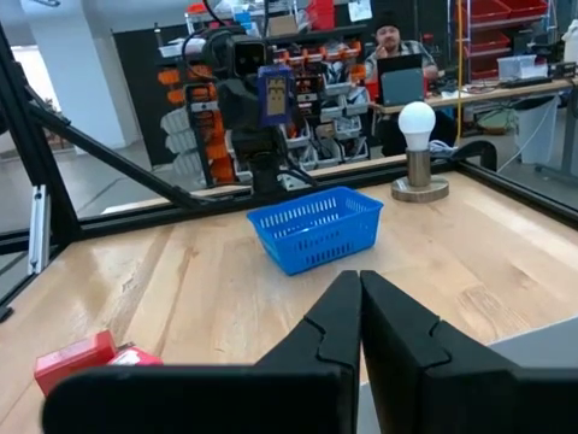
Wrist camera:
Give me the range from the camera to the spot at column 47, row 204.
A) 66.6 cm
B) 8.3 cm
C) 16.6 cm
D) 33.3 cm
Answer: A
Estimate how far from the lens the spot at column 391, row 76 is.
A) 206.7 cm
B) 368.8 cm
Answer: A
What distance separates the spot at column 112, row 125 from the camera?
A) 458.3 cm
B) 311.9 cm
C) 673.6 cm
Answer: A
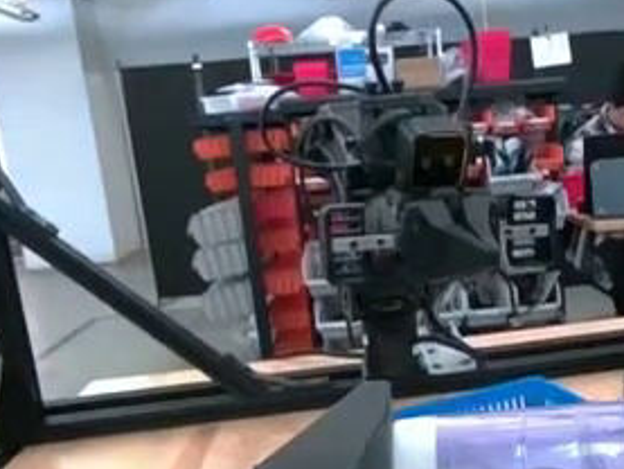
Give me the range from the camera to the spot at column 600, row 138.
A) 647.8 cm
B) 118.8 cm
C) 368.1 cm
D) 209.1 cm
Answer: D
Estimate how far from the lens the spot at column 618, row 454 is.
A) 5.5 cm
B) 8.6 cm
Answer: B
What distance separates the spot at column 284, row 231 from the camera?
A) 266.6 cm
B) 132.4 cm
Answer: A
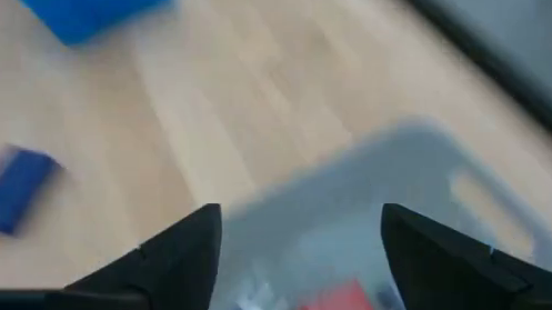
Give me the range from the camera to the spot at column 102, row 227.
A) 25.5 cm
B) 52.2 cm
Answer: A
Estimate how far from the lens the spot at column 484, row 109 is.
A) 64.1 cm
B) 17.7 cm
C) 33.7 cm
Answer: C
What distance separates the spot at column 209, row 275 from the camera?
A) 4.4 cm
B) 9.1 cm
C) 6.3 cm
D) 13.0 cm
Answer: B
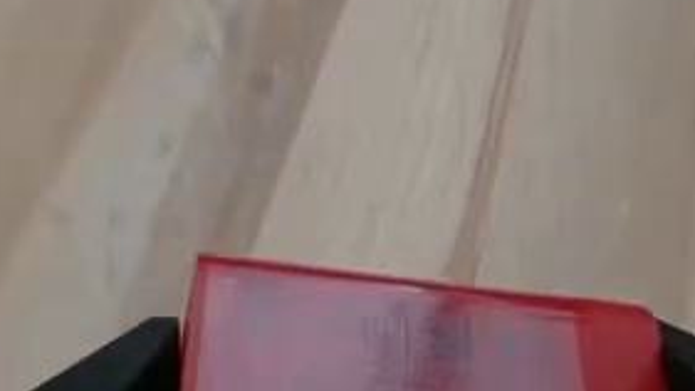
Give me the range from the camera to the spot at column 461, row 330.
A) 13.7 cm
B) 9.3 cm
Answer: B
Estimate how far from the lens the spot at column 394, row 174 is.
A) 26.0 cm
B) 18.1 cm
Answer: B
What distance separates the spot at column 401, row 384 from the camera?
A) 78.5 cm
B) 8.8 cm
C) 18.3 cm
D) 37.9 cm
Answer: B
